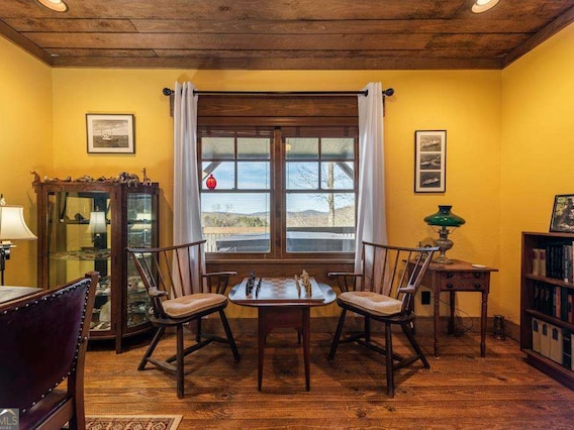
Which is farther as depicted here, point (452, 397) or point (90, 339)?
point (90, 339)

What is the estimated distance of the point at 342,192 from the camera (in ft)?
9.86

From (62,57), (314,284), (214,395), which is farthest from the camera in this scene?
(62,57)

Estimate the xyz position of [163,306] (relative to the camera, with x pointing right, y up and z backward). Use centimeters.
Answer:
(-89, -65, -203)

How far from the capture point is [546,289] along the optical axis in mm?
2252

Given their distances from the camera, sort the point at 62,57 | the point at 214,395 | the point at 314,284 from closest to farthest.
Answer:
the point at 214,395, the point at 314,284, the point at 62,57

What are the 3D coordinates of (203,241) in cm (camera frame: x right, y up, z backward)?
(-78, -25, -265)

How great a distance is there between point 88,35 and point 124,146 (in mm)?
958

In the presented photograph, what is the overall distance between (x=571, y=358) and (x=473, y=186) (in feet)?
5.14

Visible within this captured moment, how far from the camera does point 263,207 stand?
2.98 meters

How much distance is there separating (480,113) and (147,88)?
3.35 meters

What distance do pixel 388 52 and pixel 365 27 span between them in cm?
52

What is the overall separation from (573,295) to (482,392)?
2.98 ft

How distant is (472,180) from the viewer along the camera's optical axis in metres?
2.96

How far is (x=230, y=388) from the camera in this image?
199 centimetres

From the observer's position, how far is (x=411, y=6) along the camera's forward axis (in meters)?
2.16

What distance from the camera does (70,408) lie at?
112 cm

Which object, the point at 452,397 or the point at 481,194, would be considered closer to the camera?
the point at 452,397

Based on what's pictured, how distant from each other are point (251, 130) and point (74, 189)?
1.65 meters

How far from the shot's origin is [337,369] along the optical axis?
223cm

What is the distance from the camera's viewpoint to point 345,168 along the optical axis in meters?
3.01

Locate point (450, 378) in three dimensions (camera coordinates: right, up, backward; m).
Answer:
(1.19, -1.19, -2.15)
